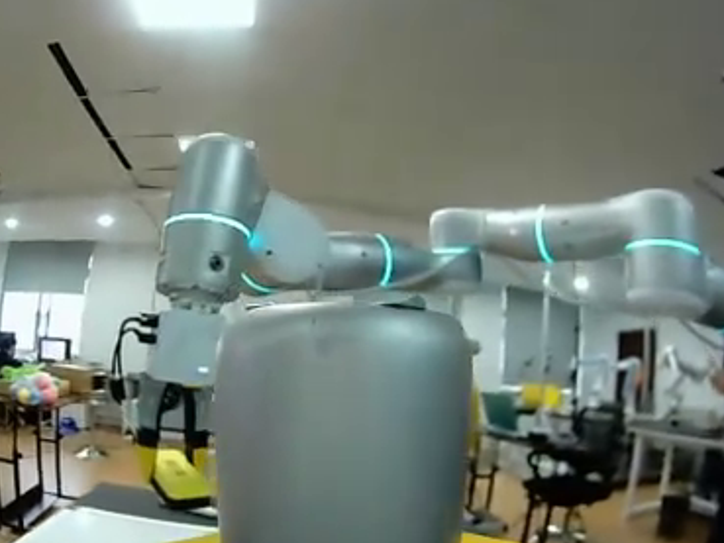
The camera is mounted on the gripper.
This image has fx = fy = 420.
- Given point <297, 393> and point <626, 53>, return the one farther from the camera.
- Point <626, 53>
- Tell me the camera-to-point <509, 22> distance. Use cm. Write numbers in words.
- One hundred sixty-nine centimetres
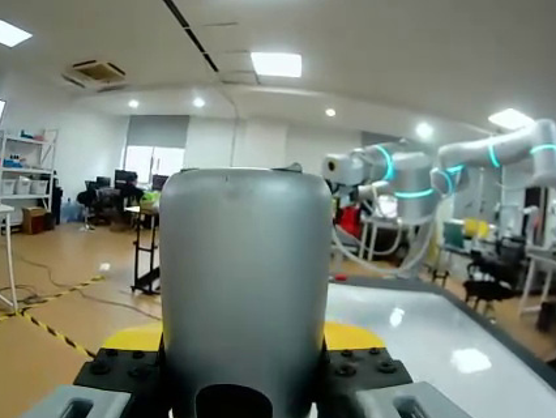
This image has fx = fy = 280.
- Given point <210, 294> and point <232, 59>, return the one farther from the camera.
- Point <232, 59>
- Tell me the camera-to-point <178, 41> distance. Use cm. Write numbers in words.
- Two hundred fifty-seven centimetres
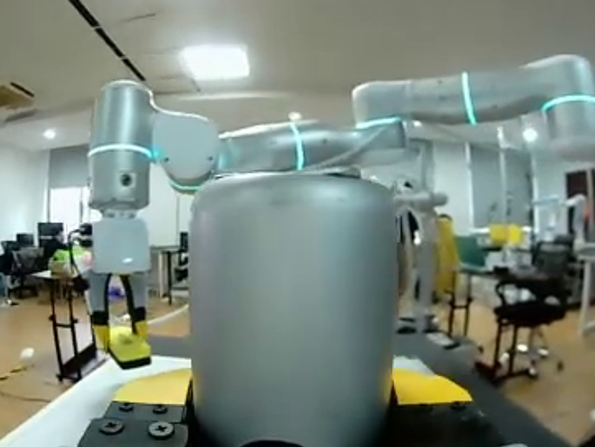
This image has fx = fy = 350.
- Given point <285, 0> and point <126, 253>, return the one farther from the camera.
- Point <285, 0>
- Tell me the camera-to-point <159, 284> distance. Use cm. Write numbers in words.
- Four hundred seventy-nine centimetres
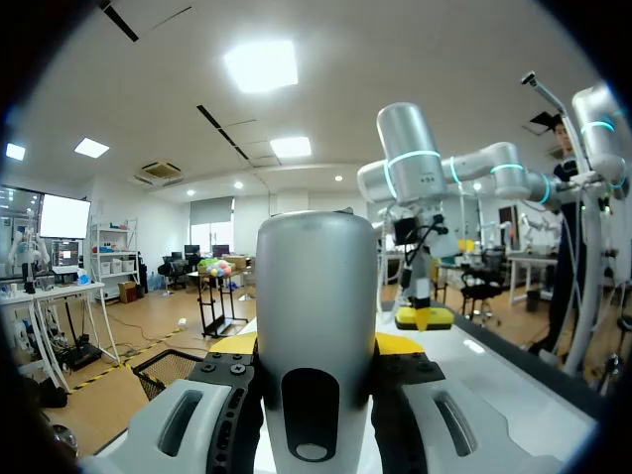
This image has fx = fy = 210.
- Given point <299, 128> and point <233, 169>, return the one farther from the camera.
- Point <233, 169>
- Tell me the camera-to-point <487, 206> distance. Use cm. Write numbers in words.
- Three hundred ninety-five centimetres
